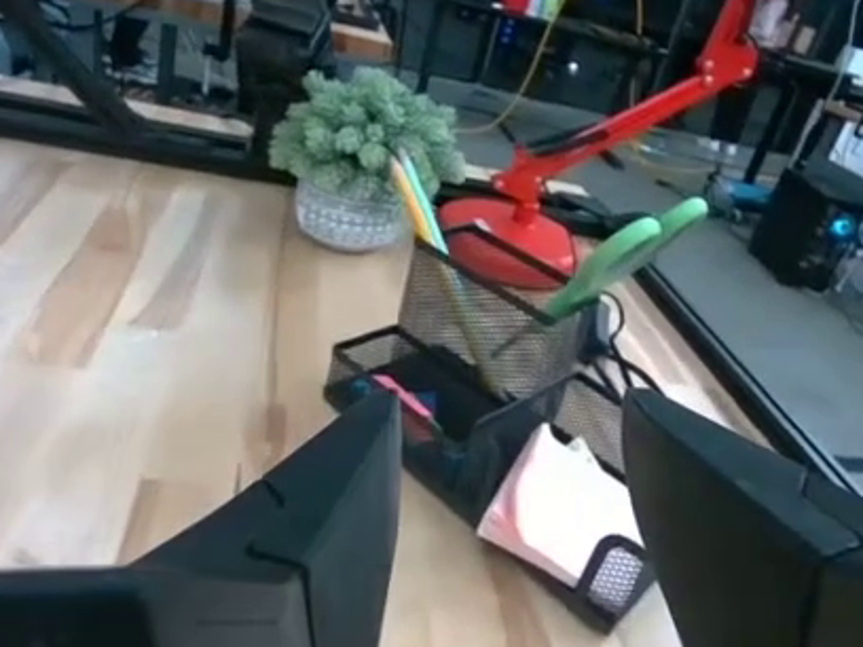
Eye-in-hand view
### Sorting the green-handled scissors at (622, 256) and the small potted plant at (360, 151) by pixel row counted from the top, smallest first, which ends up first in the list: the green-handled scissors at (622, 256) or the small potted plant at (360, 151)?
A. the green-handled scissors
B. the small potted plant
B

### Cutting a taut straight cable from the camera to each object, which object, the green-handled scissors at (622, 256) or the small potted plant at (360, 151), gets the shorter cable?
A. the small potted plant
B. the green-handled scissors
B

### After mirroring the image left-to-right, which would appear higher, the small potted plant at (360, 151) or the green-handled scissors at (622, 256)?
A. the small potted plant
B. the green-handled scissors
A

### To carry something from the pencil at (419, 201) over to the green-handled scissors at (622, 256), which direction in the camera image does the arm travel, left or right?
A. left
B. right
B

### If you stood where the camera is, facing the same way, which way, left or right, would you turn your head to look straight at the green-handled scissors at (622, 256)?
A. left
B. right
B

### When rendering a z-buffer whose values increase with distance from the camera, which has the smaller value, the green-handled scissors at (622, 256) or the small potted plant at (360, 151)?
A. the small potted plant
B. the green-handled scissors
B

